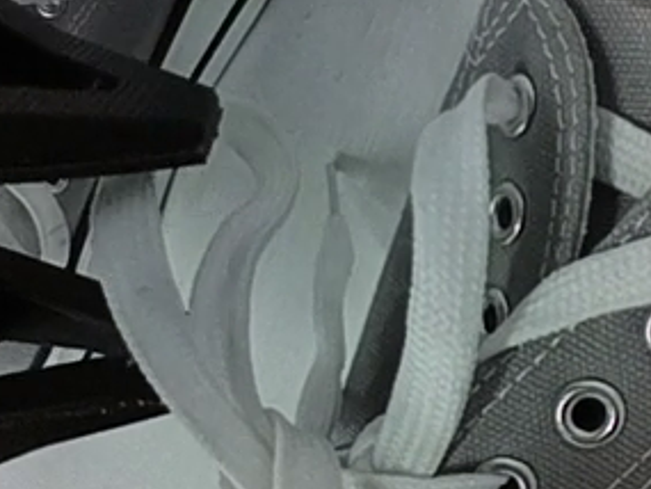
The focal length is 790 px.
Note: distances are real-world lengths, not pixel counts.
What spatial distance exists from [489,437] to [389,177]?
0.299ft

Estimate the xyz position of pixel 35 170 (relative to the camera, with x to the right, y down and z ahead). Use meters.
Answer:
(-0.040, -0.010, 0.104)

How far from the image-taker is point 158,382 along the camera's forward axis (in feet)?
0.391

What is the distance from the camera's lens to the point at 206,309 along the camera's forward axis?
0.130 m

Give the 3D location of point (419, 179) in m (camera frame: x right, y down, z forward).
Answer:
(0.012, -0.008, 0.100)

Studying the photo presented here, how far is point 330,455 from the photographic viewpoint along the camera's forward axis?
11.2 cm

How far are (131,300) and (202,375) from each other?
0.016 meters

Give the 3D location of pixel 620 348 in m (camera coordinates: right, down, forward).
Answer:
(0.038, 0.014, 0.096)

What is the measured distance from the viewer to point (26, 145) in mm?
102

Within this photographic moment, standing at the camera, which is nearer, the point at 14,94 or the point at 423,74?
the point at 14,94

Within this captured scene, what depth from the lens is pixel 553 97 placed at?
0.347 ft

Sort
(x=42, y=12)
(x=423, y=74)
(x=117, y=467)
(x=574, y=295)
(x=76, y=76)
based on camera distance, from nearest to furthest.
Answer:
(x=574, y=295), (x=76, y=76), (x=423, y=74), (x=42, y=12), (x=117, y=467)

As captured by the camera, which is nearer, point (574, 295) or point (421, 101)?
point (574, 295)

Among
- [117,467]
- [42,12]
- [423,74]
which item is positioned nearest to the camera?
[423,74]

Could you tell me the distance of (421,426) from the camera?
100 mm

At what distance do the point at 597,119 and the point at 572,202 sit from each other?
0.039 ft

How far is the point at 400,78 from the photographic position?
18.3 centimetres

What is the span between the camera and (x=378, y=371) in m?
0.129

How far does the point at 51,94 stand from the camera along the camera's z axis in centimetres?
10.6

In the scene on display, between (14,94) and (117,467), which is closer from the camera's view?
(14,94)

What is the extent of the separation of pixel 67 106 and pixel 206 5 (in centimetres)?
10.8

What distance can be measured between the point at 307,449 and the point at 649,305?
5.2 centimetres
